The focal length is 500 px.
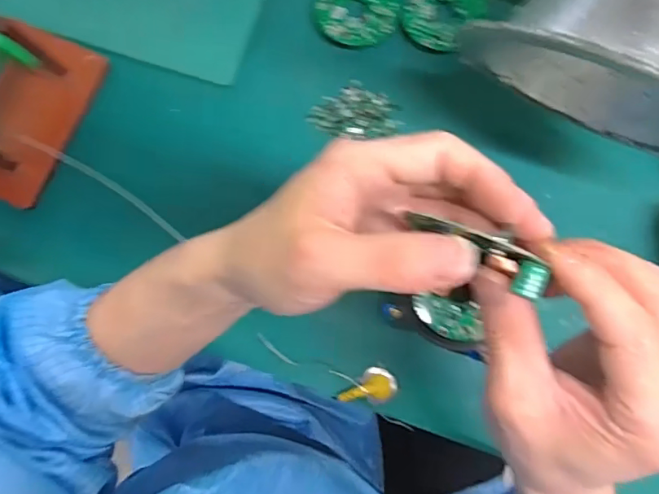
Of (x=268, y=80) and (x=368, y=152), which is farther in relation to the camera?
(x=268, y=80)

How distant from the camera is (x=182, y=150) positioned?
0.405 meters

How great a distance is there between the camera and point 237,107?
408 mm

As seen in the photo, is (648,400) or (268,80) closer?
(648,400)

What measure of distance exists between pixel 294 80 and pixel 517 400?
0.307 metres

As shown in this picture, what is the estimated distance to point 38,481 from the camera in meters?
0.249

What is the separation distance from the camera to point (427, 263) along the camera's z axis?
0.182 meters

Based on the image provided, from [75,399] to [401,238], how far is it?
0.195m

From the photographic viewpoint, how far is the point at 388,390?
38.3 centimetres

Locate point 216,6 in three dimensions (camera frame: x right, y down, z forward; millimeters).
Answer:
(-95, -202, 399)

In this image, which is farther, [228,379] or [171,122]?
[228,379]

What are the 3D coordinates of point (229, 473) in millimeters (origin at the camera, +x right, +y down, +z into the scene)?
(-62, 137, 321)

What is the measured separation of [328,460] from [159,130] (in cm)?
31.5

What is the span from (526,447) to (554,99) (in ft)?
0.841

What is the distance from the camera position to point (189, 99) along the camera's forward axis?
40.1 centimetres

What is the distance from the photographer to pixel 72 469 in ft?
0.912

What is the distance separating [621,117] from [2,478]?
0.412 meters

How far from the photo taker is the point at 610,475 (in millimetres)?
202

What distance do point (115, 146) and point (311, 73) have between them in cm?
17.4

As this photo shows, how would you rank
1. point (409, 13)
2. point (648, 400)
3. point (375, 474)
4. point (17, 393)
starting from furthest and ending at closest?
1. point (375, 474)
2. point (409, 13)
3. point (17, 393)
4. point (648, 400)

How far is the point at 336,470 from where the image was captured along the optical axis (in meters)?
0.451

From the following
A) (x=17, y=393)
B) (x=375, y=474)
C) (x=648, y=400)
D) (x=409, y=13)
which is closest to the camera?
(x=648, y=400)

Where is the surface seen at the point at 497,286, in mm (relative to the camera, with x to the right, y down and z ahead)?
(65, 14, 202)
